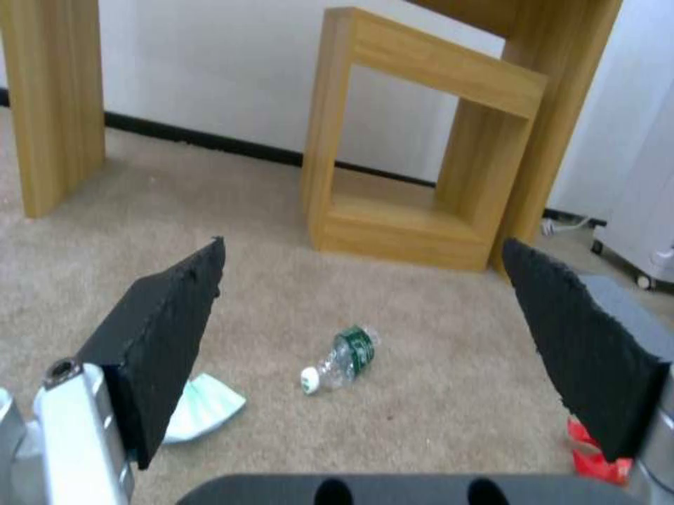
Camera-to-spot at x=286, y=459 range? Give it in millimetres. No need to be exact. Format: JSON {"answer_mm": 481}
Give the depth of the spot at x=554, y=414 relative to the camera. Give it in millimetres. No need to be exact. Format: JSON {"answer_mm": 684}
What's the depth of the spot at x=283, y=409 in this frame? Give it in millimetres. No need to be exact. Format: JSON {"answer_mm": 544}
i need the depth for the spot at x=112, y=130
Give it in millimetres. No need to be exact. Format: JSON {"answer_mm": 1294}
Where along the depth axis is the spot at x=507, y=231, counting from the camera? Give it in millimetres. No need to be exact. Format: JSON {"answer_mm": 1116}
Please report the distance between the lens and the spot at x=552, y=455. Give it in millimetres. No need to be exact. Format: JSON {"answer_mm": 599}
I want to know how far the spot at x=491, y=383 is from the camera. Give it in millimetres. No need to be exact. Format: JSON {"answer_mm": 711}
